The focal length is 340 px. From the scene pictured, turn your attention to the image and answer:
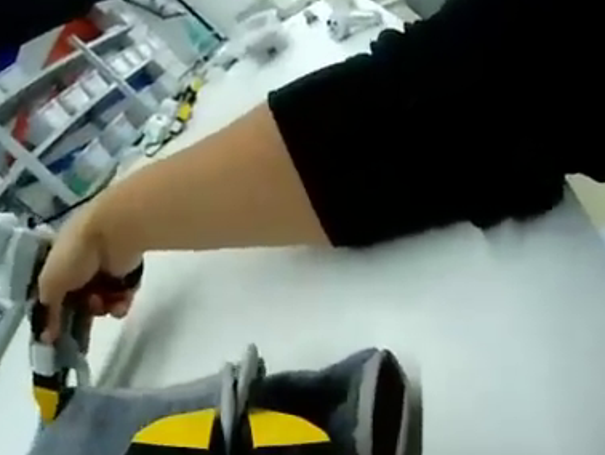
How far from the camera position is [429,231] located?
0.20 meters

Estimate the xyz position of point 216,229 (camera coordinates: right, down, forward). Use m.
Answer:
(-0.054, 0.001, 0.212)

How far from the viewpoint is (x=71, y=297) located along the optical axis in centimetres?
22.3

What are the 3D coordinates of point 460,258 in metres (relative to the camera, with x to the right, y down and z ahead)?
(0.088, 0.015, 0.173)

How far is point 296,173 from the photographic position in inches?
7.38

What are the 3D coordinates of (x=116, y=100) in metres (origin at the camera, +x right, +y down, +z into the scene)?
(-2.098, -1.572, 3.377)

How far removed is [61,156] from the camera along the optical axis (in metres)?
2.72

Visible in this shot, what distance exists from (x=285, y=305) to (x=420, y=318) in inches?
3.65

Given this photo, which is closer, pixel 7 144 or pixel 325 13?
pixel 325 13

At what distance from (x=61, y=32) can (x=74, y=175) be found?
7.973 feet

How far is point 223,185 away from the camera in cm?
19.7

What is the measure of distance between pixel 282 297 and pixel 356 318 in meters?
0.06

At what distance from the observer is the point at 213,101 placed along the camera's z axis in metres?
0.91

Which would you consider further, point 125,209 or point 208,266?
point 208,266

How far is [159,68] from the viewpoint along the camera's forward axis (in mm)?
3904

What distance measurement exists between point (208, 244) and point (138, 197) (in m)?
0.06

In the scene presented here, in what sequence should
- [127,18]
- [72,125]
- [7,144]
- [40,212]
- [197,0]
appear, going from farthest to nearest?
1. [197,0]
2. [127,18]
3. [72,125]
4. [40,212]
5. [7,144]

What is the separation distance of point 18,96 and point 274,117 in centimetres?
305.5

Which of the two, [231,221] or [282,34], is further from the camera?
[282,34]

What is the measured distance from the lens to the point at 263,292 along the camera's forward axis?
0.24m

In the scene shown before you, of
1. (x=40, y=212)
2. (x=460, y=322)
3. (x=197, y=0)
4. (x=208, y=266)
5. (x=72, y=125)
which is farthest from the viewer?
(x=197, y=0)

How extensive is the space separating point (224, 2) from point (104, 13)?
1822 mm

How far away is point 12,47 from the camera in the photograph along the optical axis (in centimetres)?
233.3
